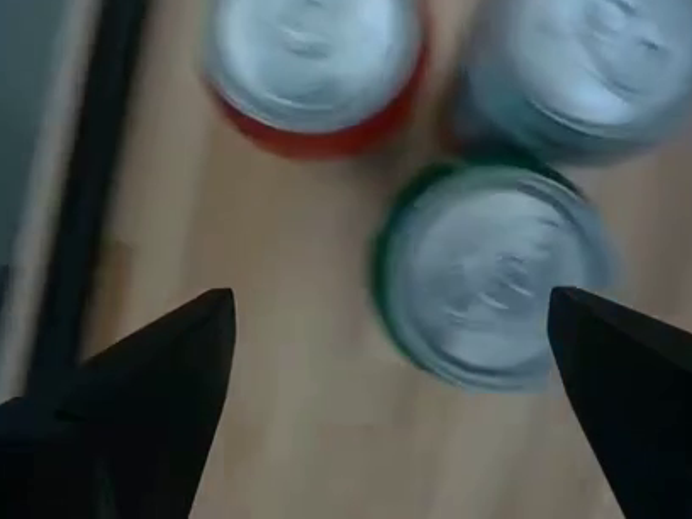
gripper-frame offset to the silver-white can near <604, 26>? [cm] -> Right: 5.2 cm, up: 5.4 cm and forward: 3.8 cm
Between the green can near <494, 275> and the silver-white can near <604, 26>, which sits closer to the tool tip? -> The green can
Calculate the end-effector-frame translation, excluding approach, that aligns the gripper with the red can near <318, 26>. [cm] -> Left: 1.5 cm and up: 5.4 cm
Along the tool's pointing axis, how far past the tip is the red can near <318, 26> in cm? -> 4.1 cm
